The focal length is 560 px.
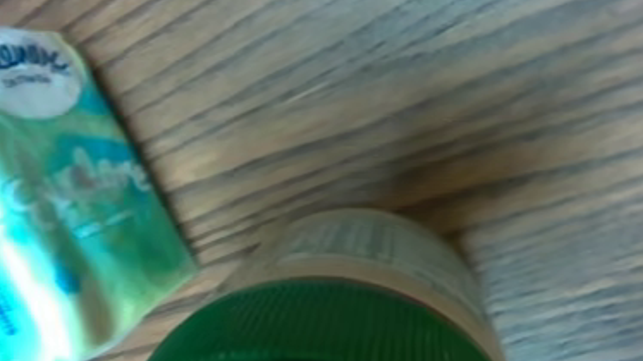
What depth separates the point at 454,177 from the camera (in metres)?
0.139

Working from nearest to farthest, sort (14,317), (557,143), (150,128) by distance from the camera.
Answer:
(14,317)
(557,143)
(150,128)

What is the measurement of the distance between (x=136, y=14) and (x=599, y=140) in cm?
12.1

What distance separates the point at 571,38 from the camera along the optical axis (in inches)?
5.04

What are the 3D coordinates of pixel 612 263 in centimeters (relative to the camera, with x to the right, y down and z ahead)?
(7.2, 2.1, 13.4)

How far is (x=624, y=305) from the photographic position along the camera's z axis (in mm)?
135

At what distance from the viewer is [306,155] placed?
146mm

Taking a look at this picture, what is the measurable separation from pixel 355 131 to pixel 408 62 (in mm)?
21

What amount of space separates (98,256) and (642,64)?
0.427 feet

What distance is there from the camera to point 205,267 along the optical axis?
15.7 cm

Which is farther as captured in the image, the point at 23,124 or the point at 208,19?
the point at 208,19

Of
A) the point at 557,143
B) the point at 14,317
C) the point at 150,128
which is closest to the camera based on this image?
the point at 14,317

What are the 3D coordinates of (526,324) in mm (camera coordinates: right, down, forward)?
(53, 37, 141)

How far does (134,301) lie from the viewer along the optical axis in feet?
0.422

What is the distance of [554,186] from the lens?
134 millimetres

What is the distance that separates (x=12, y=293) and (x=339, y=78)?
0.283 ft

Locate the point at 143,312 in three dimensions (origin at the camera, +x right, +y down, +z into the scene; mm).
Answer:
(-42, 31, 131)

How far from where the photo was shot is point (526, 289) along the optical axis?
140 mm

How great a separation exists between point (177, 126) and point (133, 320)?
0.053 m

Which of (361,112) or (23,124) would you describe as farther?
(361,112)

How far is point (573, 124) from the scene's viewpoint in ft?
0.430

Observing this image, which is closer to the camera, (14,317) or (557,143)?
(14,317)
